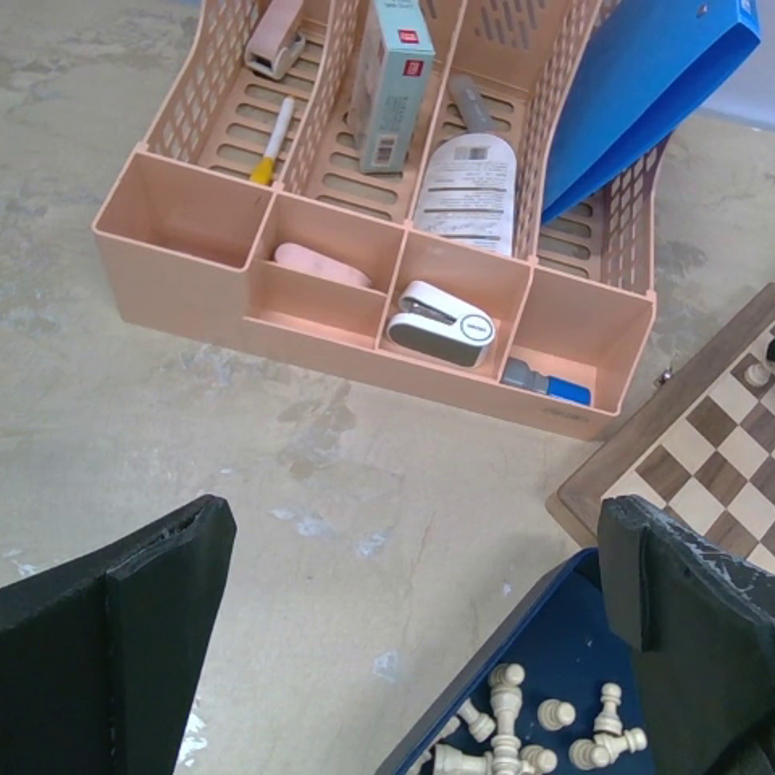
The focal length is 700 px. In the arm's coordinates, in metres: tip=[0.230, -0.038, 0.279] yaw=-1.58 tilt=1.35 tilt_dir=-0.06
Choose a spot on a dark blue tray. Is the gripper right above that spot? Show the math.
Dark blue tray: pixel (557, 638)
Spot straight below the gripper: (327, 676)
Gap right in the image ≈ 0.134 m
Gap up in the image ≈ 0.025 m
Image right, in the arm's axes = (cos(yaw), sin(yaw)) = (cos(-1.58), sin(-1.58)) = (-0.009, -1.000)
Image up, in the arm's axes = (-sin(yaw), cos(yaw)) = (1.000, -0.009)
Move = gap right · image right + gap up · image up = 0.134 · (-0.009, -1.000) + 0.025 · (1.000, -0.009) = (0.024, -0.134) m
Target = tip + move = (0.230, -0.038) + (0.024, -0.134) = (0.254, -0.172) m
Distance to move = √(0.024² + (-0.134)²) = 0.136 m
Lined up (within 0.02 m)? 0.136 ≥ 0.02, so no
